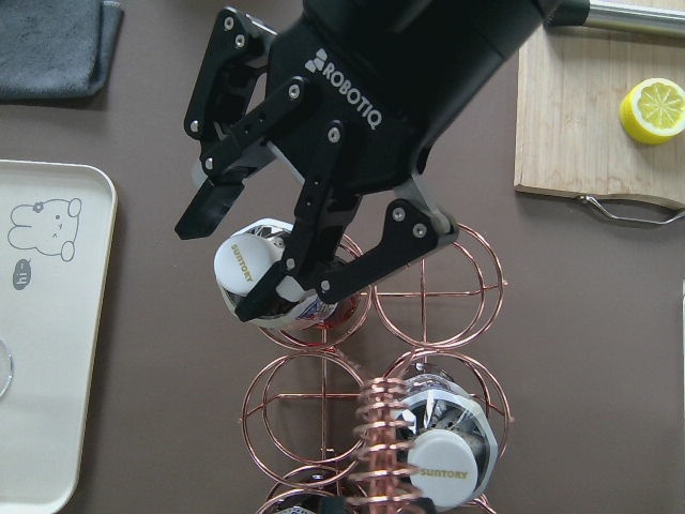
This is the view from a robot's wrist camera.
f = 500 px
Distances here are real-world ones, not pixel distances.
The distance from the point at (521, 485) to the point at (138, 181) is 17.4 in.
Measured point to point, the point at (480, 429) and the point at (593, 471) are 7.3 in apart.
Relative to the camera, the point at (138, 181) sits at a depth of 18.5 in.
